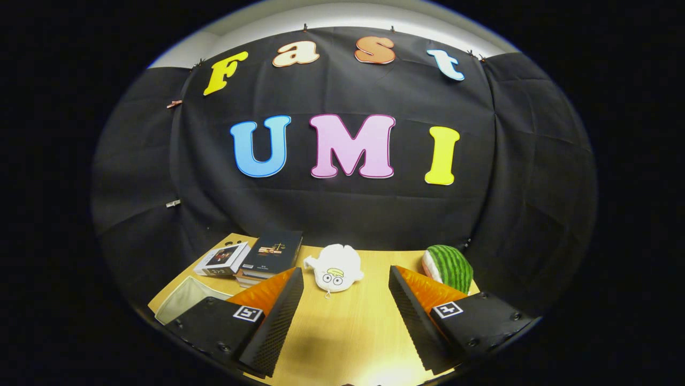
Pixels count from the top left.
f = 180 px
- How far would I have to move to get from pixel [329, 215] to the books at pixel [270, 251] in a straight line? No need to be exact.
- 14 in.
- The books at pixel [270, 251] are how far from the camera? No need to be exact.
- 21 in.
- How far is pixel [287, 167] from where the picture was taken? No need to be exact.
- 30 in.
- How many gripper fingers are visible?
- Two gripper fingers.
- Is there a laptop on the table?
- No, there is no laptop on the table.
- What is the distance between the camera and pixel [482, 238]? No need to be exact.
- 31 in.
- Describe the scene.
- A two-fingered gripper with orange and black parts reaches over a light wooden table holding books, a white plush toy with a face and a green striped object. Behind the table hangs a black cloth with colorful letters spelling "Fast UMI". The view is a round fisheye image with dark edges.
